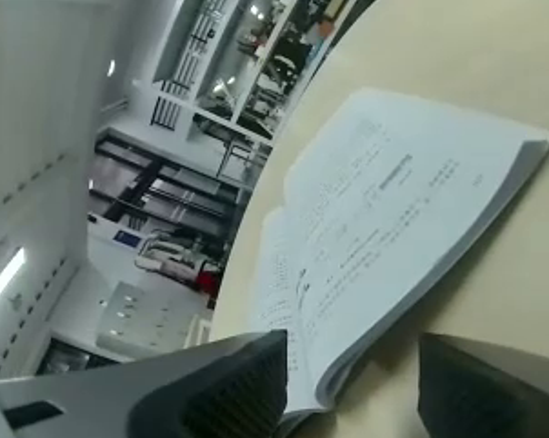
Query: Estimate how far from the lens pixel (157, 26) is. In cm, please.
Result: Close to 708.7 cm.
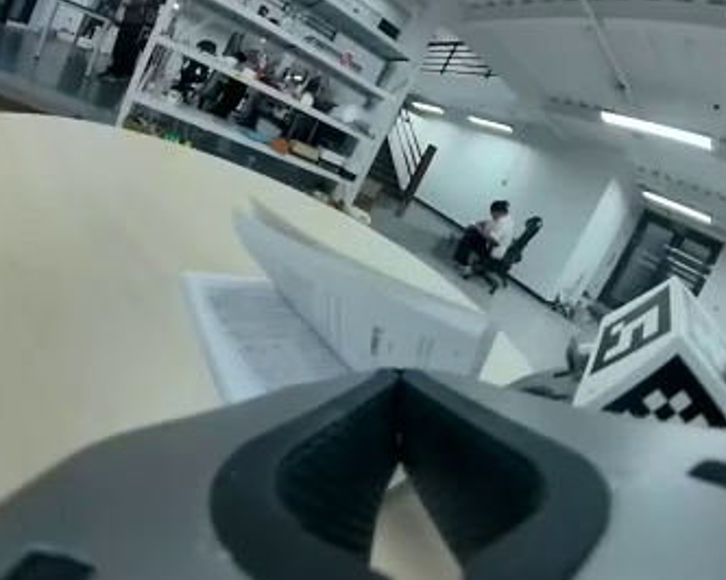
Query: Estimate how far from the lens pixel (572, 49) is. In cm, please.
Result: Close to 234.7 cm.
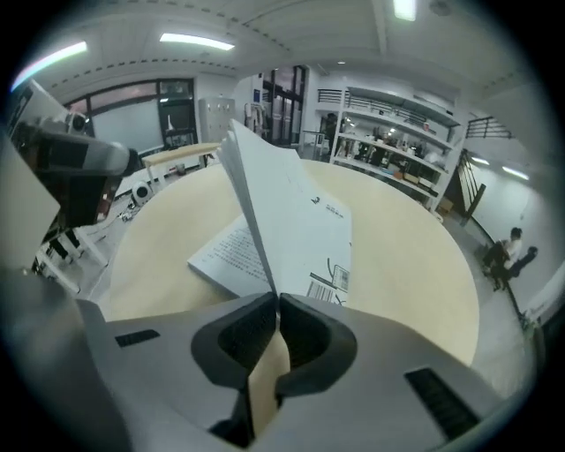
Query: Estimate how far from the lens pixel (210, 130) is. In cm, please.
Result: Close to 272.9 cm.
